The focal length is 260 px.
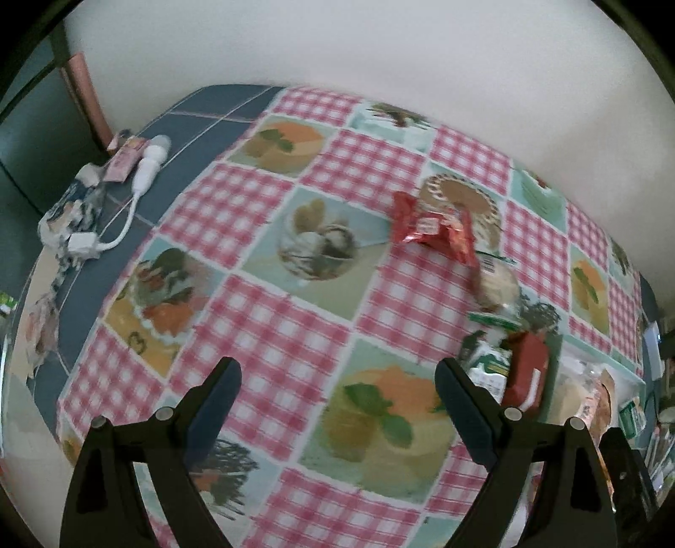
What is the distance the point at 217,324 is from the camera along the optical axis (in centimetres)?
20.4

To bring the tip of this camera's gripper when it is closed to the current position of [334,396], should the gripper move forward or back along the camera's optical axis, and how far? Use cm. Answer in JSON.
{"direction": "forward", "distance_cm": 5.6}

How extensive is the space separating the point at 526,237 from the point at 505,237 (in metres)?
0.039

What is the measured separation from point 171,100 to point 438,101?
2.239 ft

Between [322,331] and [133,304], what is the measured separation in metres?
0.197

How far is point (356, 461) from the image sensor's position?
0.166m

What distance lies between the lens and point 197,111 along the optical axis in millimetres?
354

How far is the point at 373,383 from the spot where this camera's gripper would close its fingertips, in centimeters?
7.8

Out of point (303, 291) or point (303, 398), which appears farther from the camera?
point (303, 291)

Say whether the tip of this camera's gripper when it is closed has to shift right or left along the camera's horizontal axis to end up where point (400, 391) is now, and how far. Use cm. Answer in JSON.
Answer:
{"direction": "right", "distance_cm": 5.1}

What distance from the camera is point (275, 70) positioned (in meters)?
0.356

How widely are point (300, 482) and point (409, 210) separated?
0.248m

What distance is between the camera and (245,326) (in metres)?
0.205

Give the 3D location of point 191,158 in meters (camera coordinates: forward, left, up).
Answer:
(0.291, 0.206, 0.187)

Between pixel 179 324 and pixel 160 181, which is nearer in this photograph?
pixel 179 324

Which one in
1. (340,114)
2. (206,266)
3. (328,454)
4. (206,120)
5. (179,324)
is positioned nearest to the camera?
(328,454)

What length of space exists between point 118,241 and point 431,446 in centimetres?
39.6

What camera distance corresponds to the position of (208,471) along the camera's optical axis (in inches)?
6.01

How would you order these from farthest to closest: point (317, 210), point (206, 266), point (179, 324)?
point (317, 210) → point (206, 266) → point (179, 324)

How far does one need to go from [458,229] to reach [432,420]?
16.5cm

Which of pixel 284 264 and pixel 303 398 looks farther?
pixel 284 264

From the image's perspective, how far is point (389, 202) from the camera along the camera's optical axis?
0.264 meters

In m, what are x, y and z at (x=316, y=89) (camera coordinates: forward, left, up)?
(0.323, 0.033, 0.320)

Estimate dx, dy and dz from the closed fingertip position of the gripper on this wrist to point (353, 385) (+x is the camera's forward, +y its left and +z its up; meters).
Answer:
(0.060, -0.013, -0.039)

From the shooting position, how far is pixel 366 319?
0.697 ft

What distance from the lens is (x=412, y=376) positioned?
194 millimetres

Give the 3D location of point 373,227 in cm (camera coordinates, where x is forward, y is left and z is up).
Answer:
(25.0, -3.7, 6.2)
